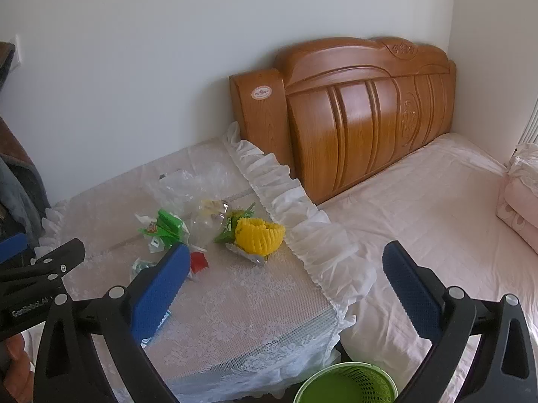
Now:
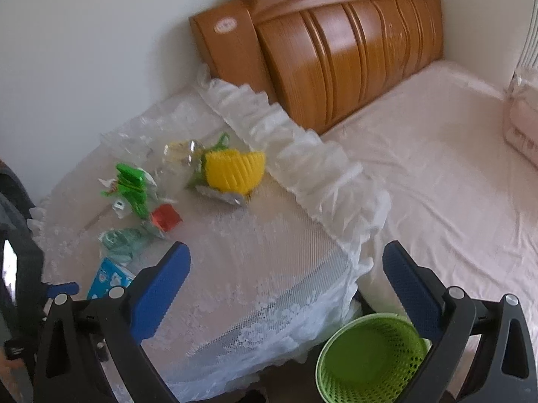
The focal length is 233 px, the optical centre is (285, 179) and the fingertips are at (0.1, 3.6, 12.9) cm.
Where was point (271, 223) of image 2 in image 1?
[282, 281]
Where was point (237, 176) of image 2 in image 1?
[263, 243]
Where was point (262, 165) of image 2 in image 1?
[282, 237]
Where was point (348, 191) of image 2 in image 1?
[344, 265]
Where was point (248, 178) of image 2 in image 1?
[270, 246]
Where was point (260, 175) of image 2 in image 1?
[279, 244]
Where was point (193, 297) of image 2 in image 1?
[212, 328]
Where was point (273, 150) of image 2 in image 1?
[290, 222]
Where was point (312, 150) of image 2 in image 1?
[321, 228]
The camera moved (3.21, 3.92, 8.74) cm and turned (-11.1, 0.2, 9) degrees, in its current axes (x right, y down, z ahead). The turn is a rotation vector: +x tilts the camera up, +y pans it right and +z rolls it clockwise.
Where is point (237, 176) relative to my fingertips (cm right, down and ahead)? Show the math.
In image 1: (263, 243)
Lens distortion: small
Without the rotation = (263, 243) rotated by (11.1, -0.2, -9) degrees = (269, 199)
Parallax in x = 269 - 237 = 32 px
Pixels from centre = 269 - 285 = -16 px
Depth = (focal length * move right - pixels from centre * move ahead) / parallax = (233 * 3.21 - (-16) * 8.74) / 32 = (747.93 - (-139.84)) / 32 = 887.77 / 32 = 27.7 cm
Right of the camera = (x - centre x) * depth / focal length = (237 - 285) * 27.7 / 233 = -5.7 cm
Down from the camera = (y - centre y) * depth / focal length = (176 - 179) * 27.7 / 233 = -0.4 cm
Offset = (right, down, depth) - fingertips = (-5.7, -0.4, 27.7) - (0.1, 3.6, 12.9) = (-5.8, -4.0, 14.8) cm
Between the fingers? no
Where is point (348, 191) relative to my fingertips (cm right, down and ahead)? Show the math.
In image 1: (344, 265)
Lens distortion: too large to triangulate
Depth by eye: about 28.6 cm
Right of the camera: about 7.9 cm
Down from the camera: about 1.6 cm
Offset = (right, down, depth) - fingertips = (7.9, 1.6, 28.6) - (0.1, 3.6, 12.9) = (7.8, -2.0, 15.7) cm
Between the fingers? no
